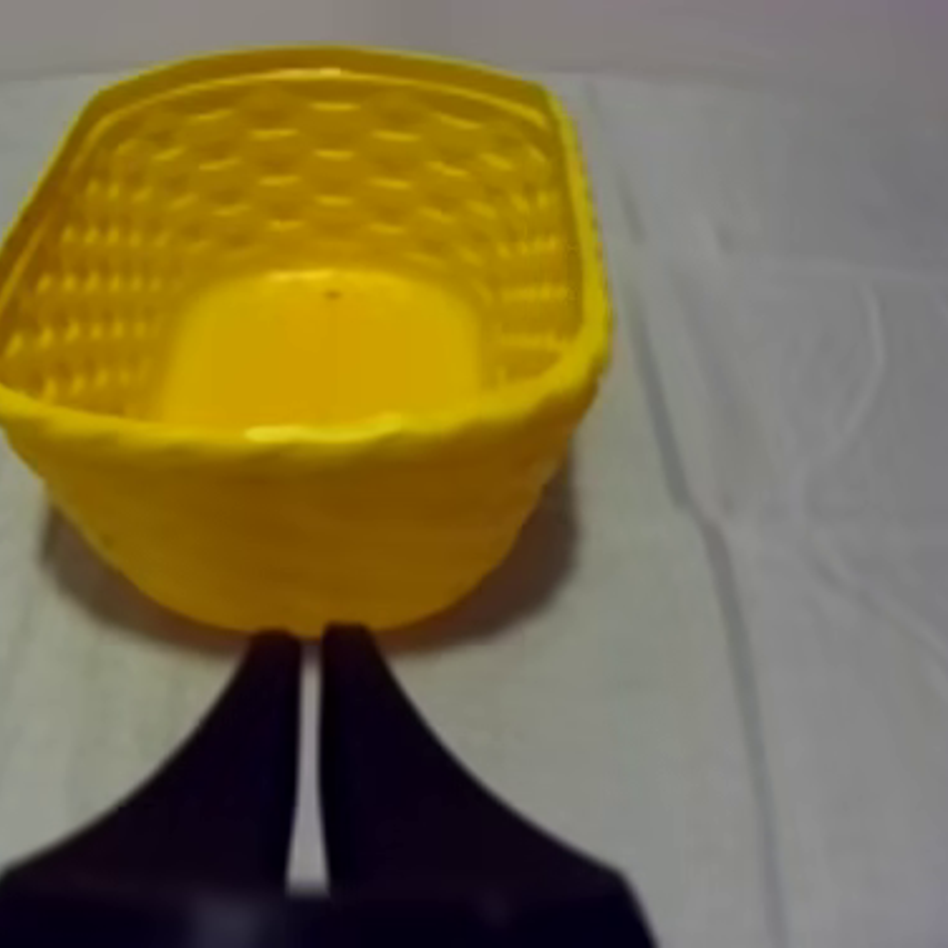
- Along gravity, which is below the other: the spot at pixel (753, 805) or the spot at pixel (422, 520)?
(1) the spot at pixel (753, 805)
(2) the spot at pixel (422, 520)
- (1)
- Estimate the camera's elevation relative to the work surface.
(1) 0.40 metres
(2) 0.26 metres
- (2)
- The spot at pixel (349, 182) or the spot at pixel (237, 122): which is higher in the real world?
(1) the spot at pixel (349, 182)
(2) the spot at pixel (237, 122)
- (2)
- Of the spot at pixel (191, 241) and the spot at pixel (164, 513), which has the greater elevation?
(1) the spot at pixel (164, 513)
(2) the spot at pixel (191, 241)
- (1)
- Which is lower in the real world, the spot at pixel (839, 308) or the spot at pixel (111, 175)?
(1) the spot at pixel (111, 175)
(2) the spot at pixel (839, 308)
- (2)
